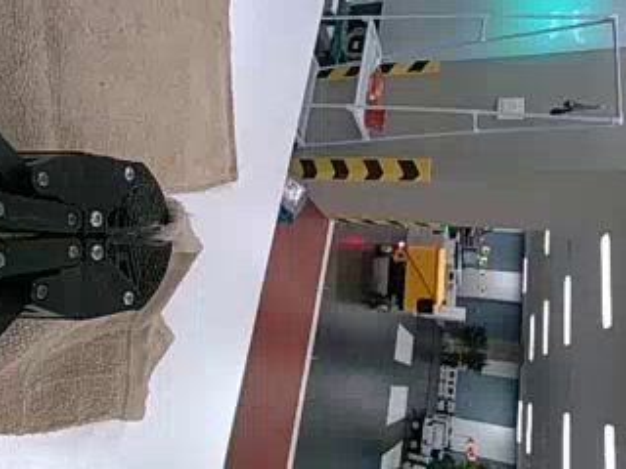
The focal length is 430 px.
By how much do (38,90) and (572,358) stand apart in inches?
344.28

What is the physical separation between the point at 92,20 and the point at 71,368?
22.6cm

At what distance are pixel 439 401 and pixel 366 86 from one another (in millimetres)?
13961

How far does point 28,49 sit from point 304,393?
9.987 feet

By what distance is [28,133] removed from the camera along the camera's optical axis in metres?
0.232

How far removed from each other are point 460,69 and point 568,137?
683 mm

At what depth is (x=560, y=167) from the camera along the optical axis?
6.374 feet

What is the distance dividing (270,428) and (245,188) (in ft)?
7.856

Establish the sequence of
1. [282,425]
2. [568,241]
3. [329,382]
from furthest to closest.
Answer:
1. [568,241]
2. [329,382]
3. [282,425]

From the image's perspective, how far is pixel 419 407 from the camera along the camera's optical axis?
9722mm

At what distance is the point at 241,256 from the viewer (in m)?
0.477

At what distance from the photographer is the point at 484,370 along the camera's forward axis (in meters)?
13.974

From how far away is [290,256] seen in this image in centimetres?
263.5

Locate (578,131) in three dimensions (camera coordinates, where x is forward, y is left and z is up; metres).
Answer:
(1.969, -1.241, 0.481)

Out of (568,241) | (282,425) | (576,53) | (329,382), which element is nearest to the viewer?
(576,53)

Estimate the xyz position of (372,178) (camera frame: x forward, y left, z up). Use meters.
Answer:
(2.313, -0.324, 0.304)

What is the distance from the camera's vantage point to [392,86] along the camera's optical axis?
7.888 ft

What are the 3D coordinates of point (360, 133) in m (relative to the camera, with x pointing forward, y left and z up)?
(2.332, -0.263, 0.554)

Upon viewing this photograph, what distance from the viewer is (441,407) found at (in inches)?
548.99

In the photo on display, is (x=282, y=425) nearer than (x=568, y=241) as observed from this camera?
Yes

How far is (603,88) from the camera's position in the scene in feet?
6.578

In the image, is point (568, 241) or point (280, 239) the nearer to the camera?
point (280, 239)

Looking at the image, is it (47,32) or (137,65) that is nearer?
(47,32)
